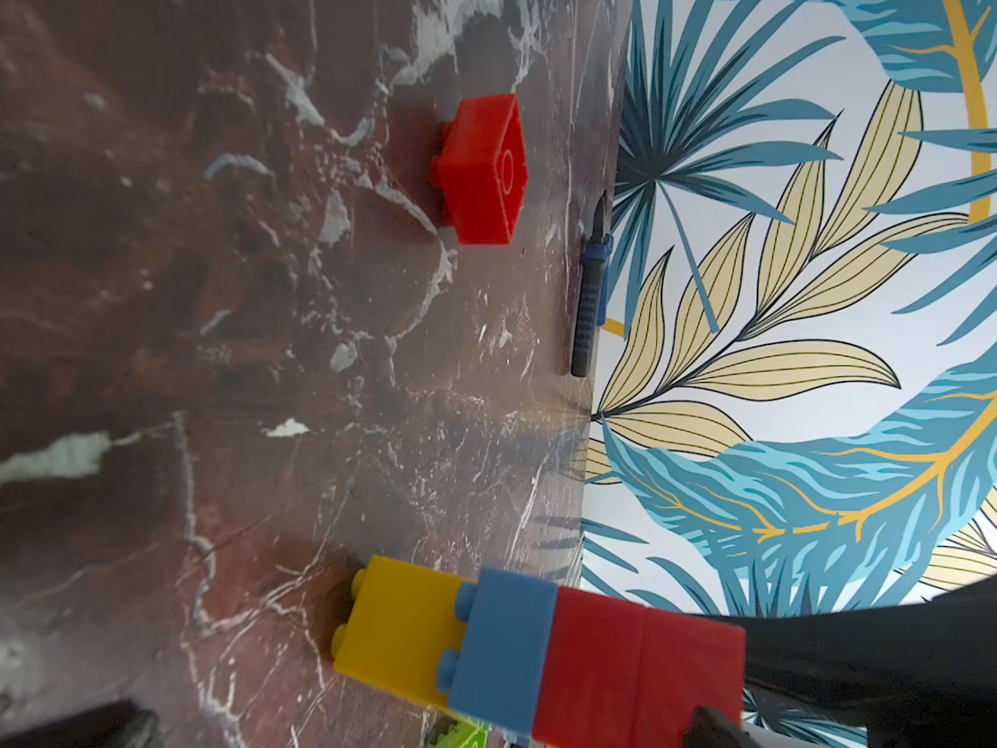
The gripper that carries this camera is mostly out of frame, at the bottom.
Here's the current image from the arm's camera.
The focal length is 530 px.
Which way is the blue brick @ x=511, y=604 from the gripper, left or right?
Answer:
right
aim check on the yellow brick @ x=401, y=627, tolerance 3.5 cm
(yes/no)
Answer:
yes
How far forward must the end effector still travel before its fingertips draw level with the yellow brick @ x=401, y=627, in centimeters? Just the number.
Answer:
4.1
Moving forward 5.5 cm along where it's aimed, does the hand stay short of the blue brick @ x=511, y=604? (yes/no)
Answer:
no
